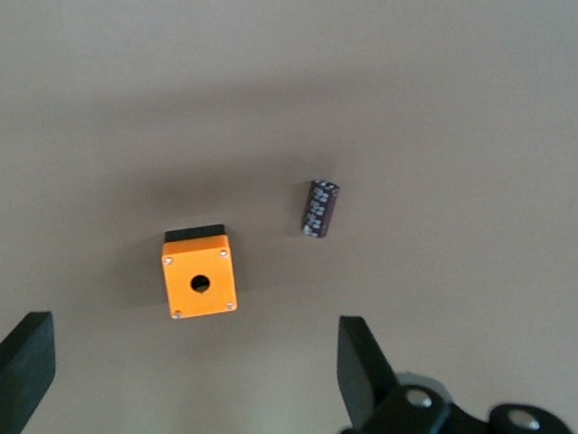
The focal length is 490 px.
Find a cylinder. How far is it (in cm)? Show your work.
Position in the image: (319, 207)
Edges: (312, 236), (326, 181)
Apparent span = √((326 - 312)² + (236 - 181)²) = 57 px
True span ≈ 6.6 cm
Depth = focal length · true span / apparent span = 490 · 6.6 / 57 = 56.7 cm
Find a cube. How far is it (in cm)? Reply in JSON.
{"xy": [199, 276], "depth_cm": 53.6}
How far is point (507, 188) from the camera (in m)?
0.60
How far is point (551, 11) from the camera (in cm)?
54.4
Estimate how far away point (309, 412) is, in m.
0.66
